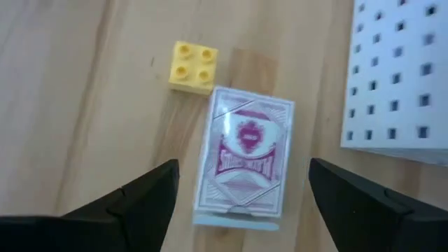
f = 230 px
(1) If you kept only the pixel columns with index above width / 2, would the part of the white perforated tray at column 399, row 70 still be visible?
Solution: Yes.
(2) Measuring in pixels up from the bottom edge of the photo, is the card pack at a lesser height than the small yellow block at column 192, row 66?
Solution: Yes.
